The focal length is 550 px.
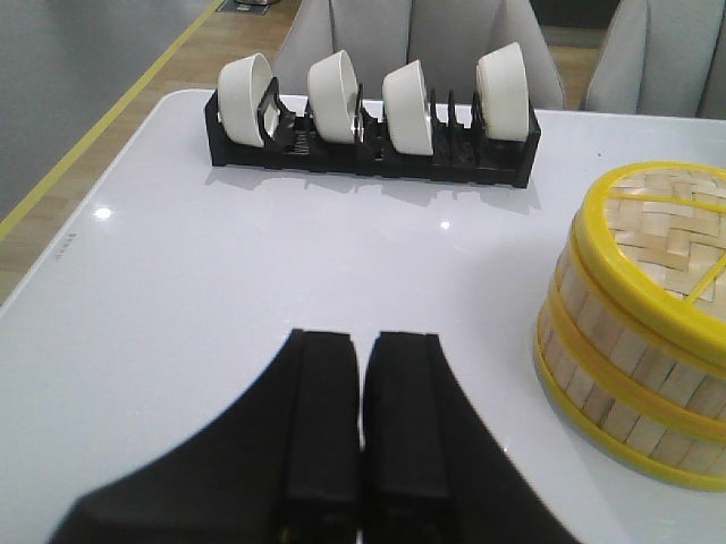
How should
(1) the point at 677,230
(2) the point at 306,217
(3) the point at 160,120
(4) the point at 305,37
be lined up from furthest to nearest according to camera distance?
(4) the point at 305,37
(3) the point at 160,120
(2) the point at 306,217
(1) the point at 677,230

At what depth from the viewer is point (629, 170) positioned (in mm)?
459

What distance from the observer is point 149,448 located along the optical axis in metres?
0.415

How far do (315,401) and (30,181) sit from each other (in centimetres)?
226.0

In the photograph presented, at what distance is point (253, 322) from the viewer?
0.515 m

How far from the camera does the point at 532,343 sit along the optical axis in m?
0.507

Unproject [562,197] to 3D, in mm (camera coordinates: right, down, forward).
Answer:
(246, -61, 693)

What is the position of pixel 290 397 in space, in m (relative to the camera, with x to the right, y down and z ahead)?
(-0.012, 0.025, 0.091)

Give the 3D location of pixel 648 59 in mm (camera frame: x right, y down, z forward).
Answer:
(496, -327, 979)

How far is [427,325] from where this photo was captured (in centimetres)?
52.0

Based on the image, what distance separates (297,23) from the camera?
3.040 feet

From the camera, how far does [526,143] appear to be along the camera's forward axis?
0.674 metres

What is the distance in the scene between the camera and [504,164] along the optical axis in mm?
702

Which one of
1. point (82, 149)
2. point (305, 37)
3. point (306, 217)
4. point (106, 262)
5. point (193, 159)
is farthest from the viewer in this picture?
point (82, 149)

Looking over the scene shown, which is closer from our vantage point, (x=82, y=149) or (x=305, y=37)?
(x=305, y=37)

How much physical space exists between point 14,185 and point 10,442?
1.810 meters

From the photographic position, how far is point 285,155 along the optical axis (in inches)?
27.82

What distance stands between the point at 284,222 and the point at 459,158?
24.3cm

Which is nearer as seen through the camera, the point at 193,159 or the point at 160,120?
the point at 193,159

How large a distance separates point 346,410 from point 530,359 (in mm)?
437

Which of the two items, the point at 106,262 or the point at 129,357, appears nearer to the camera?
the point at 129,357

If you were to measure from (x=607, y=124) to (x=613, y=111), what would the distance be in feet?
0.365

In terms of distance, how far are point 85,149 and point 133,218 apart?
74.44 inches
